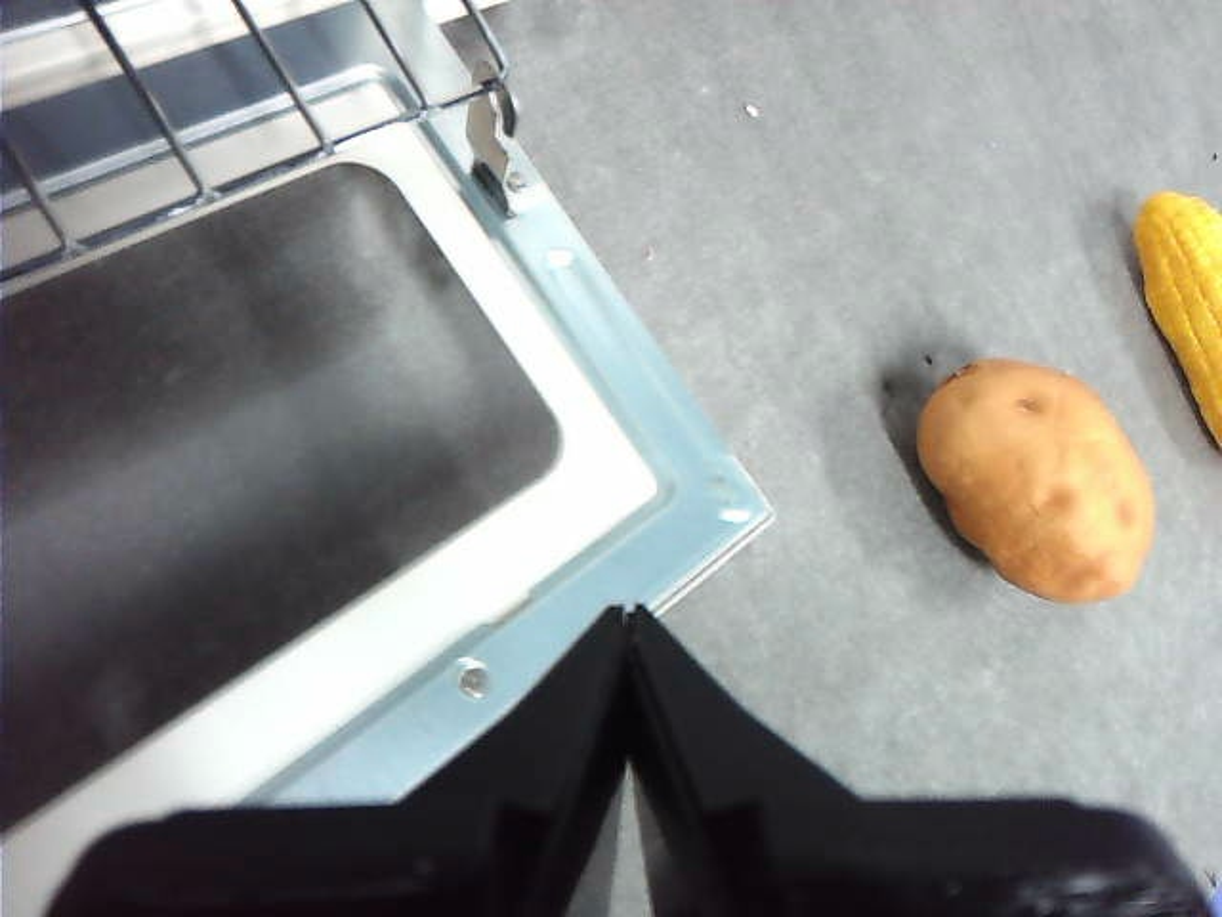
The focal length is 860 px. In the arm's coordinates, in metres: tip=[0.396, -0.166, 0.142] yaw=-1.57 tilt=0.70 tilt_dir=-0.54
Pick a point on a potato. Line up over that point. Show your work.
Potato: pixel (1041, 478)
Spot straight below the gripper: (484, 663)
Gap right in the image ≈ 0.184 m
Gap up in the image ≈ 0.058 m
Image right, in the arm's axes = (cos(yaw), sin(yaw)) = (cos(-1.57), sin(-1.57)) = (0.001, -1.000)
Image up, in the arm's axes = (-sin(yaw), cos(yaw)) = (1.000, 0.001)
Move = gap right × image right + gap up × image up = 0.184 × (0.001, -1.000) + 0.058 × (1.000, 0.001) = (0.058, -0.184) m
Goal = tip + move = (0.396, -0.166) + (0.058, -0.184) = (0.454, -0.350) m
Length of the move = √(0.058² + (-0.184)²) = 0.193 m
Already lined up (within 0.02 m)? 0.193 ≥ 0.02, so no
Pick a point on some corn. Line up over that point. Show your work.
Corn: pixel (1177, 234)
Spot straight below the gripper: (484, 663)
Gap right in the image ≈ 0.310 m
Gap up in the image ≈ 0.182 m
Image right, in the arm's axes = (cos(yaw), sin(yaw)) = (cos(-1.57), sin(-1.57)) = (0.001, -1.000)
Image up, in the arm's axes = (-sin(yaw), cos(yaw)) = (1.000, 0.001)
Move = gap right × image right + gap up × image up = 0.310 × (0.001, -1.000) + 0.182 × (1.000, 0.001) = (0.182, -0.310) m
Goal = tip + move = (0.396, -0.166) + (0.182, -0.310) = (0.578, -0.476) m
Length of the move = √(0.182² + (-0.310)²) = 0.359 m
Already lined up (within 0.02 m)? 0.359 ≥ 0.02, so no
